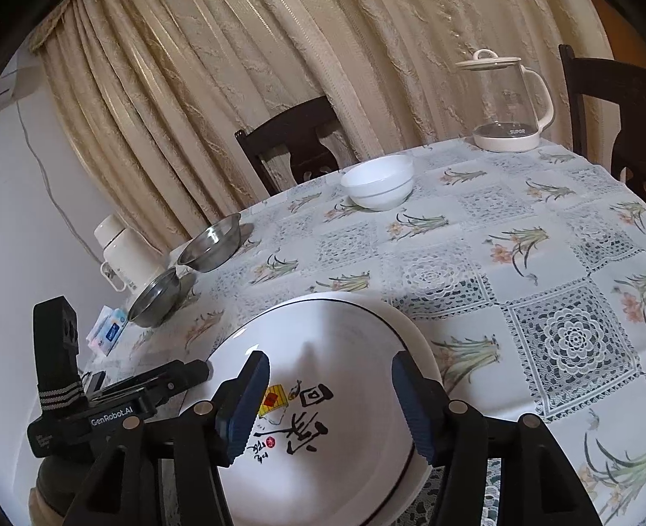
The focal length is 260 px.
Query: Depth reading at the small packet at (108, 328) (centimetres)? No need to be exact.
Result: 48 cm
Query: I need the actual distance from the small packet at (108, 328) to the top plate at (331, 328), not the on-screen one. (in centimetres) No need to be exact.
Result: 64 cm
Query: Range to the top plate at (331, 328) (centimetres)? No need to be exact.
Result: 18 cm
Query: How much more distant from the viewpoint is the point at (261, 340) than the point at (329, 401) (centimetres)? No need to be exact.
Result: 5 cm
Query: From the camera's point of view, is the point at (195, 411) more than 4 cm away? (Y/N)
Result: Y
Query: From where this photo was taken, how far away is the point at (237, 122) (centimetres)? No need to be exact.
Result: 81 cm
